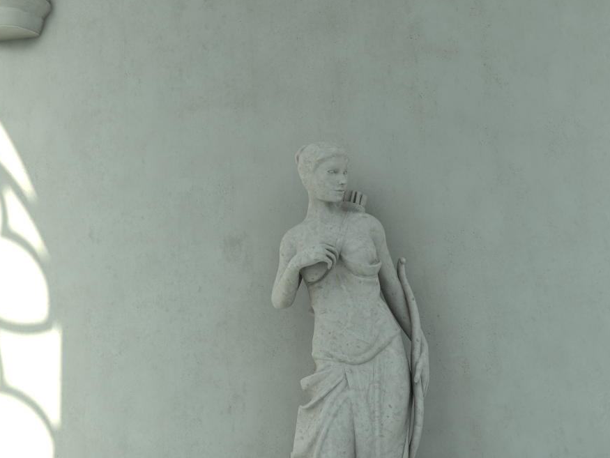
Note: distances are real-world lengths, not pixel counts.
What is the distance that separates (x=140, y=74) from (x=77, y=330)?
5.85 ft

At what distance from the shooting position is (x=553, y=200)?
12.8 feet

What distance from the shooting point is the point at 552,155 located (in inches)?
155

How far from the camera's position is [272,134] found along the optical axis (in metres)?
4.10

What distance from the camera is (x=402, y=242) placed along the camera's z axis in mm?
3924

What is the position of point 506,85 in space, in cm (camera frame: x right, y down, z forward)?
(130, -93, 402)

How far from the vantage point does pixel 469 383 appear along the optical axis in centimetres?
377

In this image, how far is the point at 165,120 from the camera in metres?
4.17

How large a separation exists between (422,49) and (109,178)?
2.27 metres

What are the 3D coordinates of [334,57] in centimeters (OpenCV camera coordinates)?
(20, -115, 414)

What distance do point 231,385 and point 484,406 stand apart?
1.54 metres

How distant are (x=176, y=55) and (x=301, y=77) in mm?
887

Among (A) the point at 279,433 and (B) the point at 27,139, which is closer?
(A) the point at 279,433

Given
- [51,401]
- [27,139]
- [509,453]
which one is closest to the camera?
[509,453]

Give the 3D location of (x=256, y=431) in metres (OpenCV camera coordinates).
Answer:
(-0.30, 1.25, 3.82)

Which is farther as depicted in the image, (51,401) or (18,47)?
(18,47)

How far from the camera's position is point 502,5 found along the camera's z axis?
410 centimetres

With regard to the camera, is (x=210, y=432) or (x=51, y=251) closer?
(x=210, y=432)

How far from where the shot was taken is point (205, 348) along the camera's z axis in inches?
155

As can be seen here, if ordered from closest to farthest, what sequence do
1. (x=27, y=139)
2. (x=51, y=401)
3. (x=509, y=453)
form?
(x=509, y=453), (x=51, y=401), (x=27, y=139)

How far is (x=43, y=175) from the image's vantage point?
4.18m

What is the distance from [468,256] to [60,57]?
10.2ft

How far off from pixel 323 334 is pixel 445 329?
0.87m
